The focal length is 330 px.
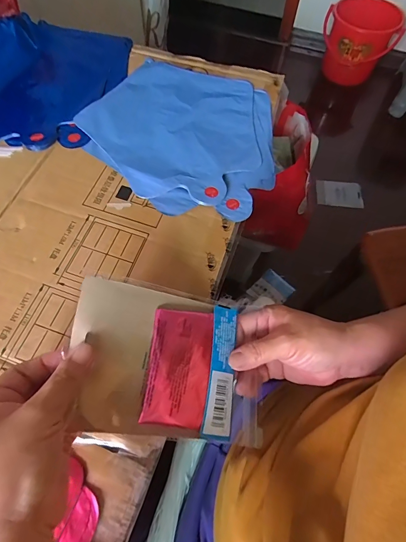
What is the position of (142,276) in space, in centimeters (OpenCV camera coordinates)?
(-6.1, 0.5, 33.1)

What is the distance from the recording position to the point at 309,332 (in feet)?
0.995

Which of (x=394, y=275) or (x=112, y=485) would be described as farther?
(x=394, y=275)

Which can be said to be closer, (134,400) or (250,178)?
(134,400)

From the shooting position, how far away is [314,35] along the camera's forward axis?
1845mm

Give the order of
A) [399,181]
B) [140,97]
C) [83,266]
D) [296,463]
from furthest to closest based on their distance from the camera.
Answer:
1. [399,181]
2. [140,97]
3. [83,266]
4. [296,463]

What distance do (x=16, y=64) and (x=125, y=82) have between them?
0.563 feet

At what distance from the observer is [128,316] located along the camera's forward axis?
0.272 metres

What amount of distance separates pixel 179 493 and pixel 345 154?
5.682 feet

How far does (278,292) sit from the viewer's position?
1.181m

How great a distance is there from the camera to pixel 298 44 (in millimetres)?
1848

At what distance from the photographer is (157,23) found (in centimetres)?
117.0

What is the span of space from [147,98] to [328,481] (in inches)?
18.51

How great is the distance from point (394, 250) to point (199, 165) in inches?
21.63

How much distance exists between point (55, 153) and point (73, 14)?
1147 millimetres

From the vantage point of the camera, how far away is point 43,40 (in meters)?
0.496

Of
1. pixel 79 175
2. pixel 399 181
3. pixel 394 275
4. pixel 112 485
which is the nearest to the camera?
pixel 112 485

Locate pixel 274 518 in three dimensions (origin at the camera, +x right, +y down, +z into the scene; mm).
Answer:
(60, 206, 292)

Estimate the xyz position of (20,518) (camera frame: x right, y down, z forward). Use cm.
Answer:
(-9.5, 12.7, 17.6)

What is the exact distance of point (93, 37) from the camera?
1.663 ft

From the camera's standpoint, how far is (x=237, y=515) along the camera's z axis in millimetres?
323

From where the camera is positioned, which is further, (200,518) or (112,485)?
(200,518)

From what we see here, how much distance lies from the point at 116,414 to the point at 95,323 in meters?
0.072
